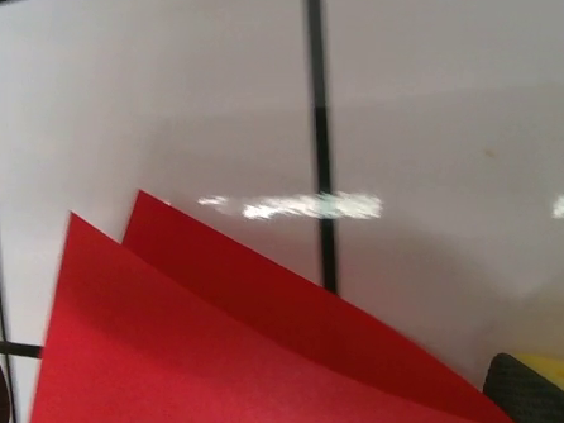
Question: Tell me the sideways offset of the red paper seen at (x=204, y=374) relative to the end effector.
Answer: That's 0.3 inches to the left.

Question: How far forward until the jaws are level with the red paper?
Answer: Roughly 0.6 inches.

